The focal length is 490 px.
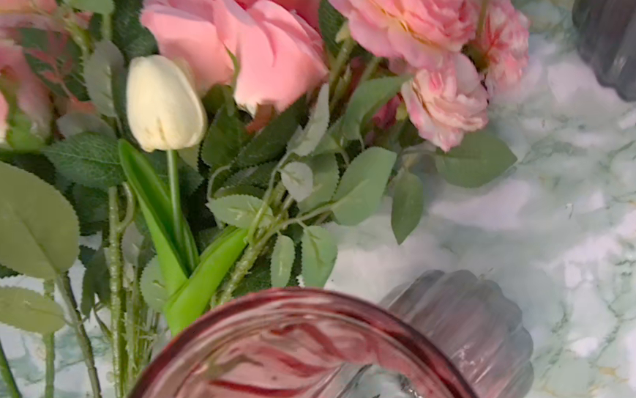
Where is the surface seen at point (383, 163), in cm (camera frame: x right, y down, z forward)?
(3.5, -1.7, 25.1)

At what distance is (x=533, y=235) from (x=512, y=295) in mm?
38

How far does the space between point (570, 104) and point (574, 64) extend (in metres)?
0.025

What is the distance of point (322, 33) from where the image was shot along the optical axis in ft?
0.921

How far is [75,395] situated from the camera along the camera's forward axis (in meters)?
0.399

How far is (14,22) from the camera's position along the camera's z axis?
14.90 inches

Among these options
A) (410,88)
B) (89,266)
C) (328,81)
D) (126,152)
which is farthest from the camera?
(89,266)

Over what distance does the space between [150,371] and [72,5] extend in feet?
0.821

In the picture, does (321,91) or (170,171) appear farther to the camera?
(170,171)

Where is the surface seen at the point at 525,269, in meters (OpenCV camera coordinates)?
(0.132, 0.041, 0.290)

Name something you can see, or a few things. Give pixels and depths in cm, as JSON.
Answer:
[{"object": "white tulip bud", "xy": [164, 102], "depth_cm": 28.2}]

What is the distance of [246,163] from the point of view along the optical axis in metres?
0.300

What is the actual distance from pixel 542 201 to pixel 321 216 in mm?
139

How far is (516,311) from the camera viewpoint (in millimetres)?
287

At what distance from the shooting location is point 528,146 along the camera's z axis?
29.9cm

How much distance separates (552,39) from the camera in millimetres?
302

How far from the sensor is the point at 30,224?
13.05 inches

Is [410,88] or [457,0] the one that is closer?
[457,0]
